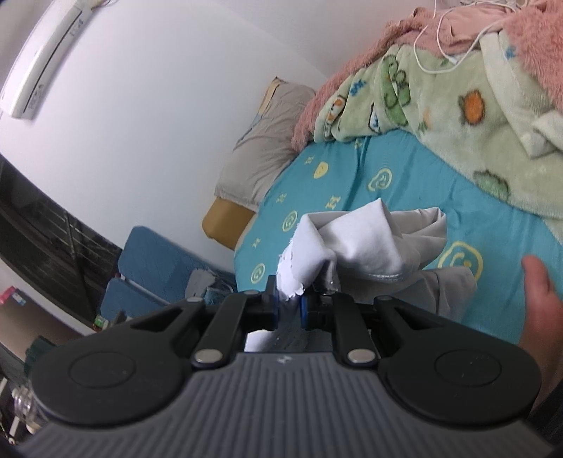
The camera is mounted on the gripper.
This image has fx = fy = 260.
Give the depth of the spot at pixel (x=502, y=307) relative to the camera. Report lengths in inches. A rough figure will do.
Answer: About 8 in.
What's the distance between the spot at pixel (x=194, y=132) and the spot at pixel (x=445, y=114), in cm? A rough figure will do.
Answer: About 123 cm.
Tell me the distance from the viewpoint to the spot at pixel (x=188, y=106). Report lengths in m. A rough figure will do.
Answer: About 1.23 m.
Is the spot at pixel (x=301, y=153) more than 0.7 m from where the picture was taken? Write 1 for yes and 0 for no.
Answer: 1
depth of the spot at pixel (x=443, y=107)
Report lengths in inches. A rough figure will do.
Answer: About 14 in.
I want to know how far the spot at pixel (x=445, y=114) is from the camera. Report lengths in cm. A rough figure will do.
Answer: About 34 cm.
